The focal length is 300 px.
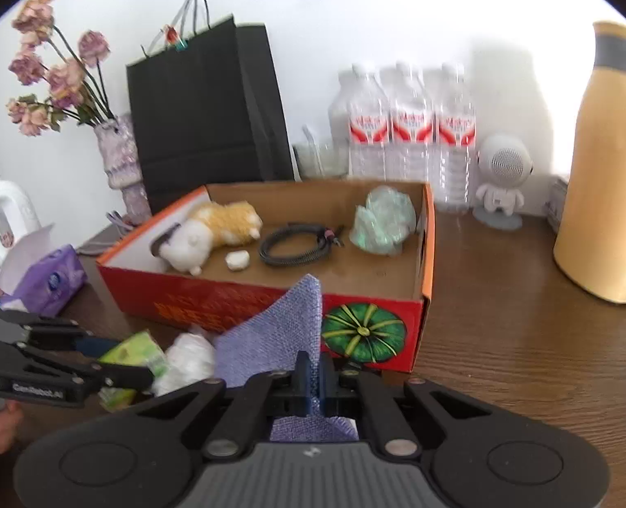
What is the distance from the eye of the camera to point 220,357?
19.2cm

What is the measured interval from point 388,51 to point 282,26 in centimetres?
17.4

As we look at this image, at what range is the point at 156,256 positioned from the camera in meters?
0.35

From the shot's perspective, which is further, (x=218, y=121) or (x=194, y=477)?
(x=218, y=121)

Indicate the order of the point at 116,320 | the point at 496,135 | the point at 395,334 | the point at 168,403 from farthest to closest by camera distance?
the point at 496,135 > the point at 116,320 > the point at 395,334 > the point at 168,403

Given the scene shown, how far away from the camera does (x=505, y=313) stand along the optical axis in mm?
243

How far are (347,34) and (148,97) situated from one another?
1.104 ft

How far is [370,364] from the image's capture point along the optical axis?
0.679 ft

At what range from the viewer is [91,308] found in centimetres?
33.1

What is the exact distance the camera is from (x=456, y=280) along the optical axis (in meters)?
0.30

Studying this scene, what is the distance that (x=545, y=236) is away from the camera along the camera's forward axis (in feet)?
1.16

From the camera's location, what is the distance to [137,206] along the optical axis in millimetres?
559

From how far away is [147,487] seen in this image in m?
0.04

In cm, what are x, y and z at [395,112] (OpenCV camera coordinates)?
(11.4, -20.3, 38.8)

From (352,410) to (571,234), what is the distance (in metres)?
0.35

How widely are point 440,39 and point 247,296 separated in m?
0.44

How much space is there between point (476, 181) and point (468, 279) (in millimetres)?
196

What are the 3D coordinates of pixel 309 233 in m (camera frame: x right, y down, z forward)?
(-0.004, -0.027, 0.399)

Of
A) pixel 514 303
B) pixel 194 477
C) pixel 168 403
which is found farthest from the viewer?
pixel 514 303

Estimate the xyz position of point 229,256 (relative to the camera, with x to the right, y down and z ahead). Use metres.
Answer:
(-0.101, 0.003, 0.360)

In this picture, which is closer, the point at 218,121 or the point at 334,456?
the point at 334,456

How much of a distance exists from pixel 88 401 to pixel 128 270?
133 mm

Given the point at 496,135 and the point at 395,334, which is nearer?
the point at 395,334
